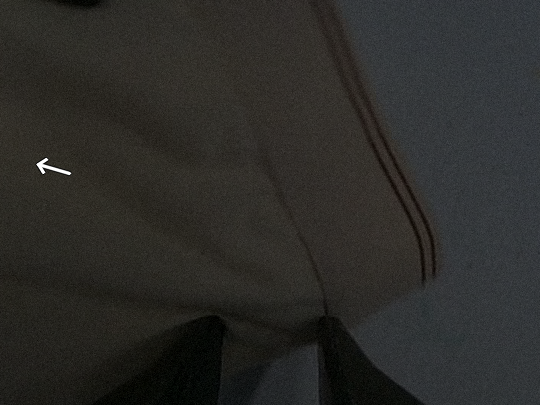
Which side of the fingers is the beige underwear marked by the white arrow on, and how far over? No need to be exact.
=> Left: 2 inches
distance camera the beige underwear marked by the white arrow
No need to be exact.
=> 5 inches
